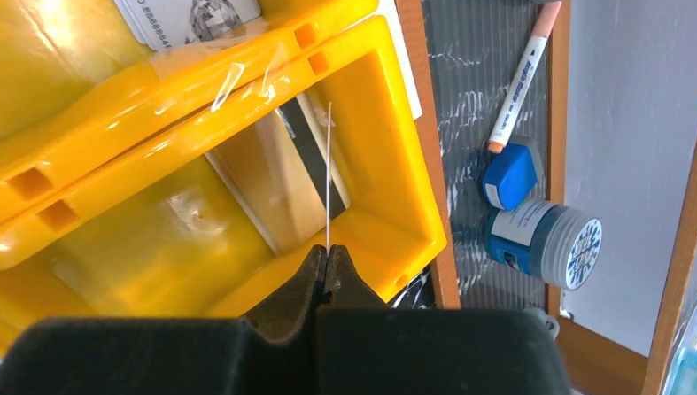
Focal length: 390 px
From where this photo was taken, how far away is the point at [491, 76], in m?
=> 0.303
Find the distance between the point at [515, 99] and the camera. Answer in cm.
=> 29.6
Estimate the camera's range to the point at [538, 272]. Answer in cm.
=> 30.2
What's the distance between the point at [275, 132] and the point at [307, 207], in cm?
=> 4.9
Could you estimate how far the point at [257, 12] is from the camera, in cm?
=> 18.7
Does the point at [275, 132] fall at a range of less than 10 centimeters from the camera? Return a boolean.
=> false
